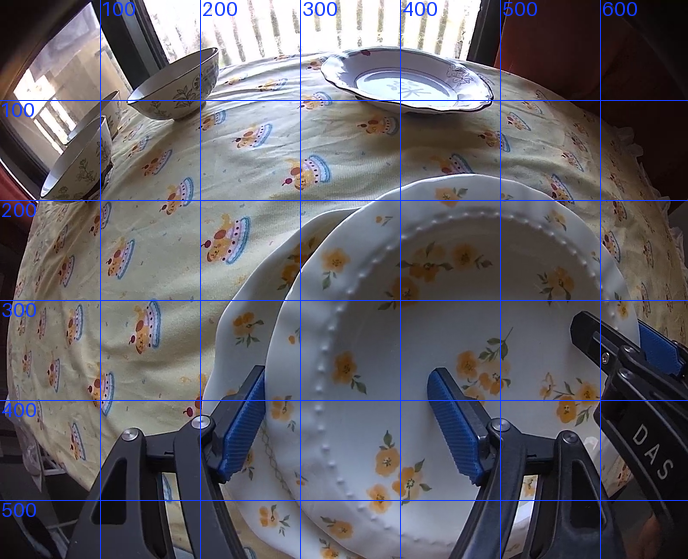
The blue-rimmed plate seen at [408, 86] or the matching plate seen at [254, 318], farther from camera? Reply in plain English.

The blue-rimmed plate is further away.

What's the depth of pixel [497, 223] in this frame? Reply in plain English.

Approximately 10.8 cm.

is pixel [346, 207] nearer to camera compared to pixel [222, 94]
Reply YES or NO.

YES.

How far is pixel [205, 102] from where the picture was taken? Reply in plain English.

It's roughly 22.9 cm from the lens.

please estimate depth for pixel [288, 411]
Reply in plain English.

About 9.2 cm.

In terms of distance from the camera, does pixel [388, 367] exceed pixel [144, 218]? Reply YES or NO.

NO.

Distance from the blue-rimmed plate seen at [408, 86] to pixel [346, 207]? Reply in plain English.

Just about 19.0 cm.

